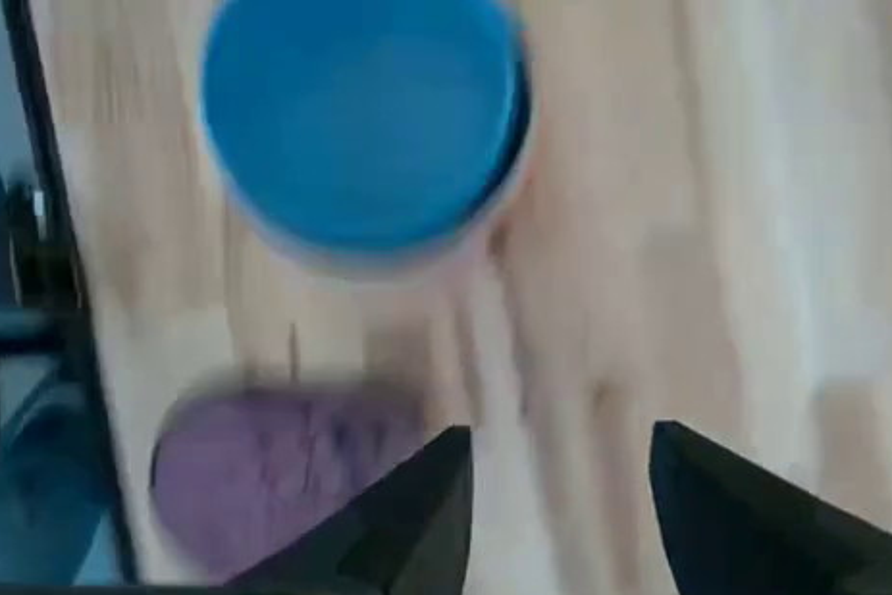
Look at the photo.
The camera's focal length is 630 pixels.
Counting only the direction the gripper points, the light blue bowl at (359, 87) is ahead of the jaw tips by 212 mm.
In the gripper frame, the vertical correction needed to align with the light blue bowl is 67 mm up.
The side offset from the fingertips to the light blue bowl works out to 82 mm left.
